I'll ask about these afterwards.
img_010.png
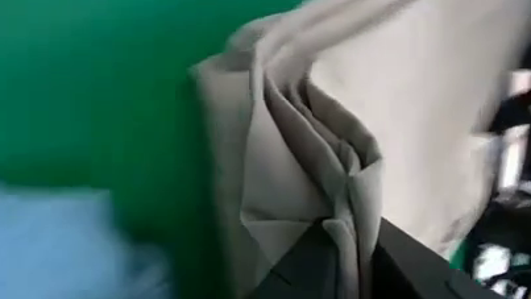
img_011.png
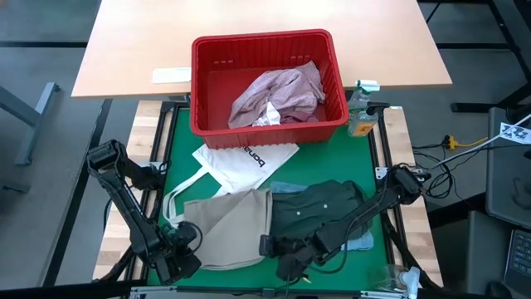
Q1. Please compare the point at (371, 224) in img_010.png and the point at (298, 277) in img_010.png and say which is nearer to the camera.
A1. point at (298, 277) in img_010.png

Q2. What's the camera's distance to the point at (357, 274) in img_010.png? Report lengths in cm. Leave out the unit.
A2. 9.1

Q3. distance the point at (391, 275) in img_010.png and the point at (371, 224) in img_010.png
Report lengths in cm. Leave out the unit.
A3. 1.8

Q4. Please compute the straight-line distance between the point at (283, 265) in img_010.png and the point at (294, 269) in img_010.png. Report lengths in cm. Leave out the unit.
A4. 0.3

